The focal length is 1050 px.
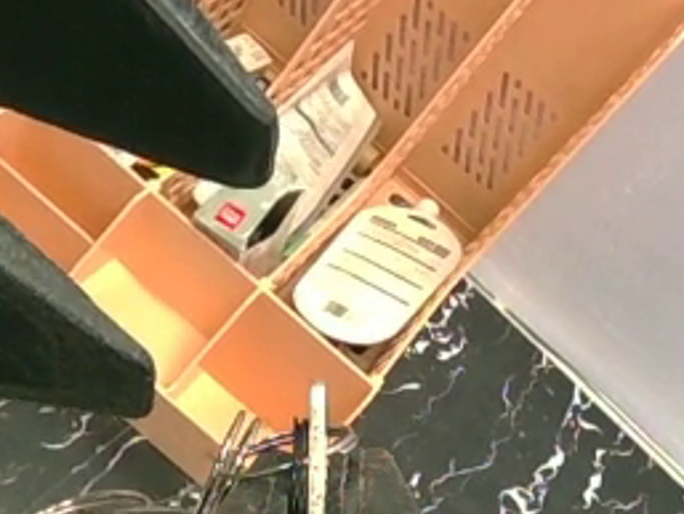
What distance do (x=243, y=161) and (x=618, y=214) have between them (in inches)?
24.15

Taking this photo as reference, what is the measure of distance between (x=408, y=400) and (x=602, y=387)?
0.184m

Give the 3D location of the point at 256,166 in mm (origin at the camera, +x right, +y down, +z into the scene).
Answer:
(-13, -14, 166)

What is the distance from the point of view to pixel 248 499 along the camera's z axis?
0.115 m

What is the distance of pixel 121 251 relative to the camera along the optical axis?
59.3 centimetres

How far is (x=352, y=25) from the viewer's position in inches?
27.62

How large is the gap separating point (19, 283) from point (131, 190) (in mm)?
454

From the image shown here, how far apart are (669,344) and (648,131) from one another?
162 mm

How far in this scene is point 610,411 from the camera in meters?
0.777

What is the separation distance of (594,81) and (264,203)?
257 mm

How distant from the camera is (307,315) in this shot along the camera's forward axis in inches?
25.06

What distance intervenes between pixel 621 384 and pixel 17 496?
0.460 meters

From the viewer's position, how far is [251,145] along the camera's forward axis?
163 millimetres

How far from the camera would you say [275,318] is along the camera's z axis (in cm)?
56.7

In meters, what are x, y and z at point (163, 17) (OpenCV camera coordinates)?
(-0.025, -0.034, 0.152)

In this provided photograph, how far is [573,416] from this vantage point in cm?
75.4

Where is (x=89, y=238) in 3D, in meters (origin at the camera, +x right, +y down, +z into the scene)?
(-0.134, -0.009, 0.564)

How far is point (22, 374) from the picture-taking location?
0.131 m
